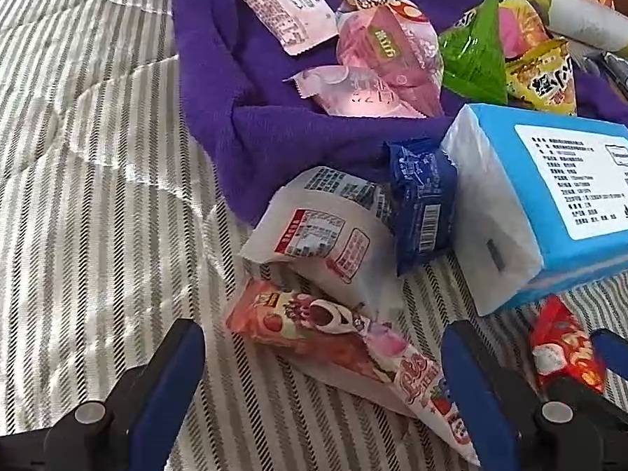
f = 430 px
Prompt: Sorting by position in the frame with the lowest in the image listed first, which of the long pink strawberry packet at (330, 345) or the white packet at (323, 232) comes first?
Response: the long pink strawberry packet

Prompt: With x increasing rightward in the image, would sorting the list [the white packet at (323, 232), the dark blue packet at (421, 200)] by ascending x leave it unchanged?
Response: yes

Prompt: Which half of the photo should I crop off to keep the dark blue packet at (421, 200), left or right?
Response: left

